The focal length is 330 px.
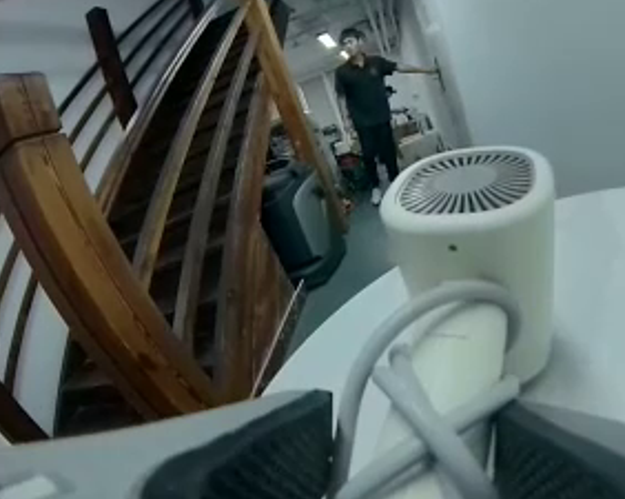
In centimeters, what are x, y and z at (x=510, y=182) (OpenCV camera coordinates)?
(6.8, -2.3, 10.0)

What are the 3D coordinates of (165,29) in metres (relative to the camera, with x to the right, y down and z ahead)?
(-1.936, -2.577, 3.671)

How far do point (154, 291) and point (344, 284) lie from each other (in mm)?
1101

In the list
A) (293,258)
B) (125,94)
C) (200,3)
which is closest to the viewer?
(293,258)

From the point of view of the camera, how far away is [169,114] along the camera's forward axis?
297.1 centimetres

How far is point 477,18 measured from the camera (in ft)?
4.009

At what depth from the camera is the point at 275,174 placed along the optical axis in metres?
2.159

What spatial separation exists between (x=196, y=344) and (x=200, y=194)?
0.608 m

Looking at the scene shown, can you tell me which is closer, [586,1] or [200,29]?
[586,1]

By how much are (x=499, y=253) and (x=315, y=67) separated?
5283 mm

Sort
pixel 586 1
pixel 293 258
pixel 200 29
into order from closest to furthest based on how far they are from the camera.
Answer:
pixel 586 1 < pixel 200 29 < pixel 293 258

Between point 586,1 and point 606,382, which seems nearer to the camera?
point 606,382

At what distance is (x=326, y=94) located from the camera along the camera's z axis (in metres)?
4.767

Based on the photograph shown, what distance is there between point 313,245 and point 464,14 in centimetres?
163.7

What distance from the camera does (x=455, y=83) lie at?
2235 millimetres

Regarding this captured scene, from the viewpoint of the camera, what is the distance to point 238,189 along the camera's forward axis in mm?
1793

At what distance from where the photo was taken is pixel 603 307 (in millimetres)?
168

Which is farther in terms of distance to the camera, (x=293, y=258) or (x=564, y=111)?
(x=293, y=258)

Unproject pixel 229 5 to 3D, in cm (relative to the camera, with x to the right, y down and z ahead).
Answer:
(-142.5, -352.1, 439.6)

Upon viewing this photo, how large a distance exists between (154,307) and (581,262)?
3.104ft

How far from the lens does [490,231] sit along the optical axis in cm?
9.5

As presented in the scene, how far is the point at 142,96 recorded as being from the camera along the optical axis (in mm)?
3164

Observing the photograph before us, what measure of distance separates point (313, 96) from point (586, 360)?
5.231m
